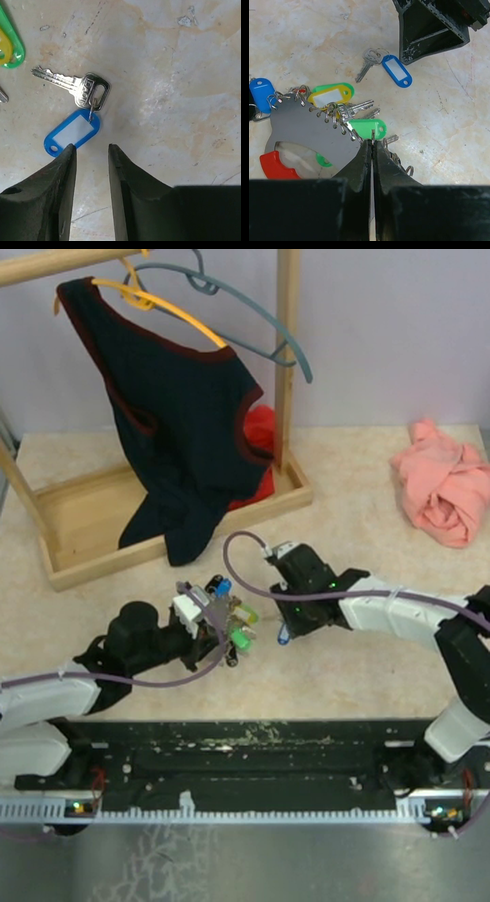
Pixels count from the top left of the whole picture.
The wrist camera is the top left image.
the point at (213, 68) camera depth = 14.5 cm
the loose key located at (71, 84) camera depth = 14.6 cm
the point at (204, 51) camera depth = 14.1 cm
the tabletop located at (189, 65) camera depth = 14.5 cm
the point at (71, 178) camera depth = 10.6 cm
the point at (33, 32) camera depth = 13.4 cm
